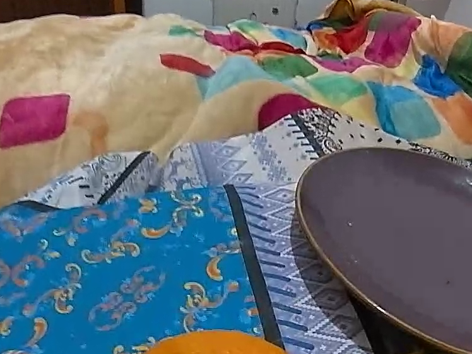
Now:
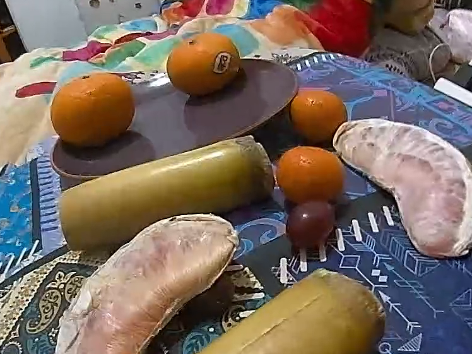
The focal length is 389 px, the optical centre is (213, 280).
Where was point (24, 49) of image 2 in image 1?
[145, 7]
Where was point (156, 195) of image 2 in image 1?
out of view
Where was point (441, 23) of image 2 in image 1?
out of view
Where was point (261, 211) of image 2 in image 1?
out of view
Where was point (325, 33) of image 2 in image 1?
out of view
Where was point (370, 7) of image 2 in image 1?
out of view
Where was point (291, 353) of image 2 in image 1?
out of view
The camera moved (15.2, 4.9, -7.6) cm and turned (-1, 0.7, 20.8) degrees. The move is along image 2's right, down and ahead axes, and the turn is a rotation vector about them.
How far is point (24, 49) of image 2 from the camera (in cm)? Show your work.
Same point in image 1: (145, 7)
Lens distortion: too large to triangulate
Depth by eye ~ 158.8 cm
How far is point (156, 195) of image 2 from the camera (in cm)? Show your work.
Same point in image 1: out of view, so can't triangulate
Depth by eye ~ 18.4 cm
